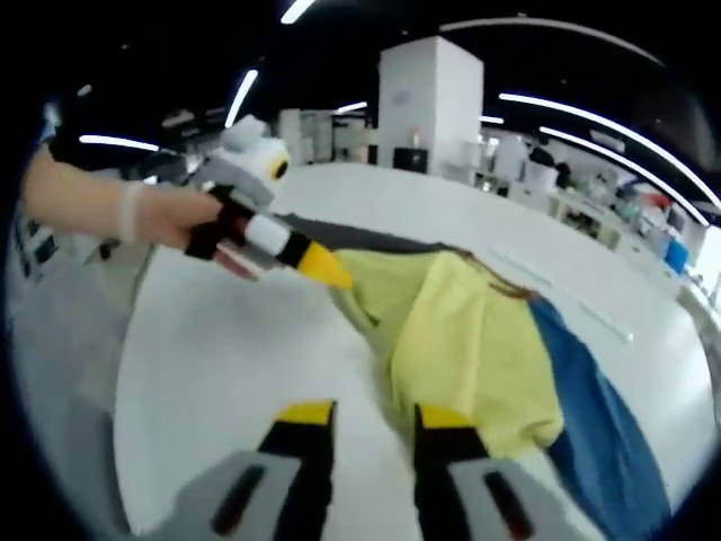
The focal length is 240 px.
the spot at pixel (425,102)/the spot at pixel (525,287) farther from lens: the spot at pixel (425,102)
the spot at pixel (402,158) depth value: 238cm
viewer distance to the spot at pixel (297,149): 467cm
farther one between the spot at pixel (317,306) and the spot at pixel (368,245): the spot at pixel (368,245)
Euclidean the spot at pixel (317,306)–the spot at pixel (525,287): 27cm
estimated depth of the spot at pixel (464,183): 269cm
